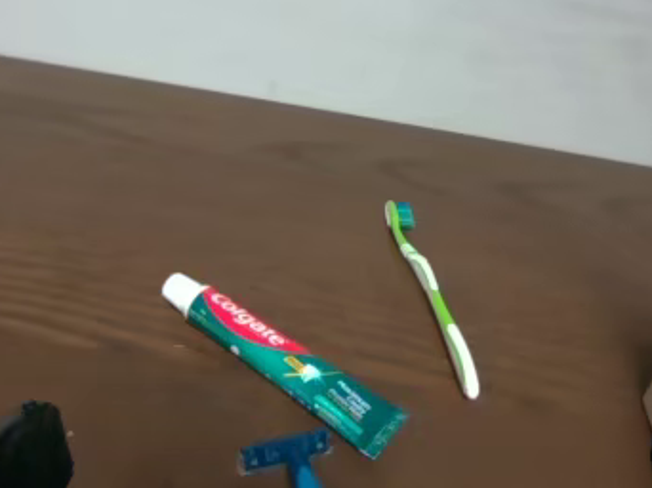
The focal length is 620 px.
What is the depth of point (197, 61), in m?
0.595
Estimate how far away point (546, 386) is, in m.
0.347
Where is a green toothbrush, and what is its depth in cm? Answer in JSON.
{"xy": [399, 212], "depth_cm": 45.3}
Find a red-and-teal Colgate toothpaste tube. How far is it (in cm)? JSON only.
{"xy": [365, 418], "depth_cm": 29.2}
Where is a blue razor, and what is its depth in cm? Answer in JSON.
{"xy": [288, 450], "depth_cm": 28.0}
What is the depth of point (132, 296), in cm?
35.2
